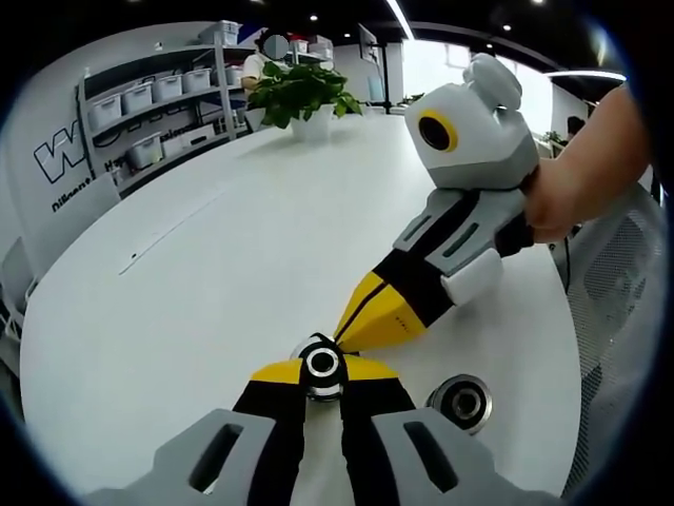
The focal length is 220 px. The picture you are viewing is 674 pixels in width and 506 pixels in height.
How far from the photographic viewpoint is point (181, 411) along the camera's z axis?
105 millimetres

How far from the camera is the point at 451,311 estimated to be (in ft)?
0.532

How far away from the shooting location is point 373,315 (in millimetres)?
111

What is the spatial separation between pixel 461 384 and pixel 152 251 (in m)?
0.399

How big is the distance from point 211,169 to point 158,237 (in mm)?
362

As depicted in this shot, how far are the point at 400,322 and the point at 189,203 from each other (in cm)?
44.4

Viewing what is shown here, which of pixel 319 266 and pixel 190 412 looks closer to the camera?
pixel 190 412

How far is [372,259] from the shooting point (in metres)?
0.216

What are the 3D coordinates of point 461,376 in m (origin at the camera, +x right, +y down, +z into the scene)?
(0.078, 0.072, 0.104)

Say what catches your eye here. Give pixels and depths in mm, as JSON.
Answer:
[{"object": "green plant", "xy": [300, 94], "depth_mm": 537}, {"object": "small metal wheel", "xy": [321, 364], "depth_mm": 125}]

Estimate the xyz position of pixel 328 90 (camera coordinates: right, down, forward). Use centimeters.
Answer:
(-1.4, -50.4, 53.7)

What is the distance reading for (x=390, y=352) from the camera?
0.143 metres

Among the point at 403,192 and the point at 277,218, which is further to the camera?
the point at 403,192

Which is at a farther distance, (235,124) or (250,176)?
(235,124)

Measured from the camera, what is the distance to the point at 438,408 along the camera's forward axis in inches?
3.63

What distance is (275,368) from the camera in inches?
3.57

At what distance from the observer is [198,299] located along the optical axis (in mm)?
188

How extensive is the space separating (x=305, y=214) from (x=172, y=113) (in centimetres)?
270.2
